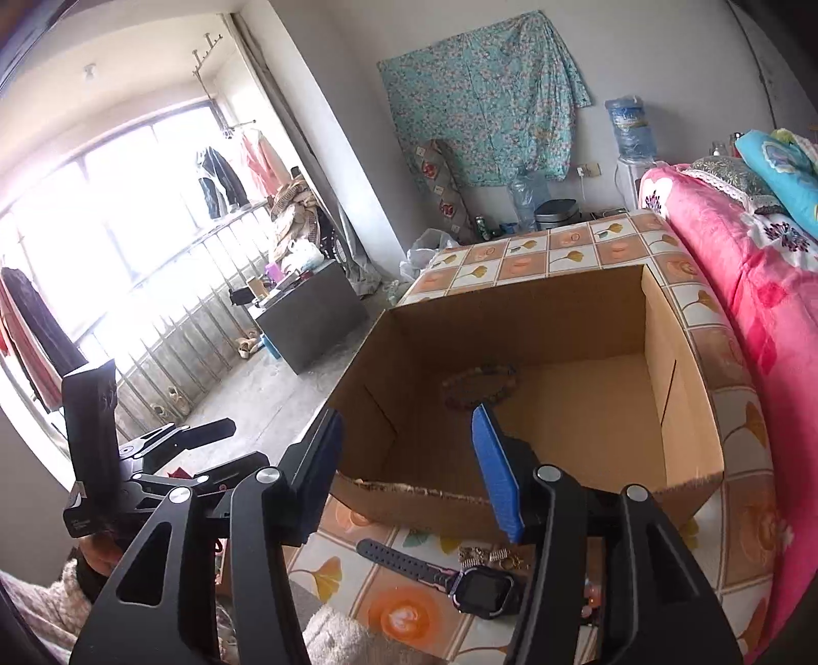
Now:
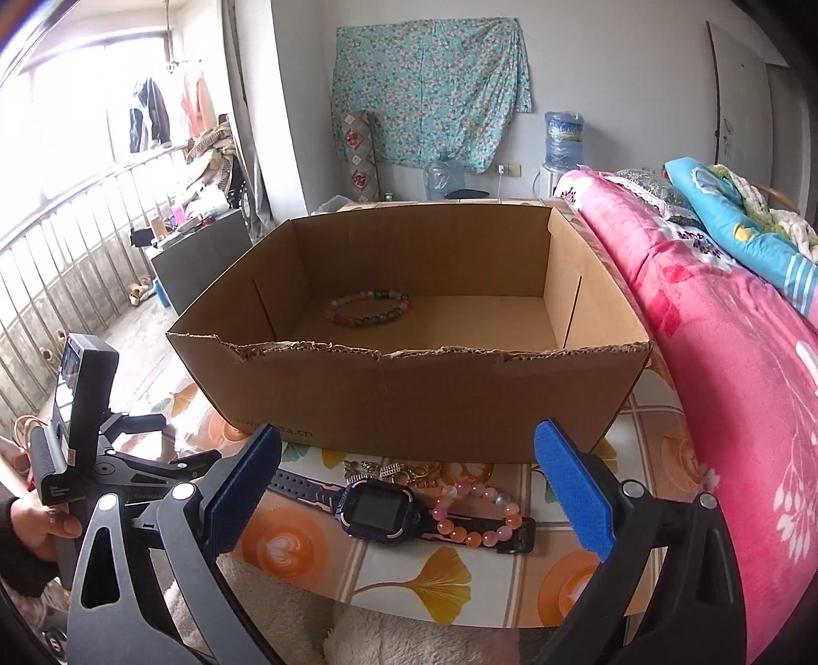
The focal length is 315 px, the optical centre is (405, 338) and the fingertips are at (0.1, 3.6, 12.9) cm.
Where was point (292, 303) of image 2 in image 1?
[405, 390]
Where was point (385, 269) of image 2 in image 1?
[488, 346]
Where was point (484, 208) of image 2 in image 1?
[576, 278]
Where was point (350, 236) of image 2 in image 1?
[448, 321]
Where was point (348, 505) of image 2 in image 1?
[460, 589]
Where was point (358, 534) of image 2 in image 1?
[466, 611]
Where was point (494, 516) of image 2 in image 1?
[581, 595]
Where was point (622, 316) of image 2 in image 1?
[709, 427]
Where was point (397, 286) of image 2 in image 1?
[503, 361]
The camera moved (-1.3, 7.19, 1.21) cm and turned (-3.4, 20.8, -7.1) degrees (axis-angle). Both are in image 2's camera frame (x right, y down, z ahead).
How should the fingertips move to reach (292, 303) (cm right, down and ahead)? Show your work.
In image 1: (405, 390)
Lens distortion: small
Corrected for the turn = (405, 390) rotated by (3.4, -20.8, 7.1) degrees = (280, 366)
Shift in y = 366 − 303 = 63 px
Pixels from centre = 366 − 338 = 28 px
Depth = (focal length × move down − pixels from centre × move ahead) / shift = (315 × 7.19 − 28 × 1.21) / 63 = (2264.85 − 33.88) / 63 = 2230.97 / 63 = 35.4 cm
Right of the camera ≈ -13.4 cm
Down from the camera ≈ -4.1 cm
From the fingertips = (right, down, depth) − fingertips = (-13.4, -4.1, 35.4) − (0.1, 3.6, 12.9) = (-13.5, -7.7, 22.5) cm
Between the fingers? no
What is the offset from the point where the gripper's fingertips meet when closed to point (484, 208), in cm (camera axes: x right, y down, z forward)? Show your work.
In image 1: (576, 278)
Lens distortion: too large to triangulate
Depth by eye ≈ 29.6 cm
Right of the camera ≈ 8.1 cm
Down from the camera ≈ -13.2 cm
From the fingertips = (right, down, depth) − fingertips = (8.1, -13.2, 29.6) − (0.1, 3.6, 12.9) = (8.0, -16.8, 16.7) cm
Between the fingers? no
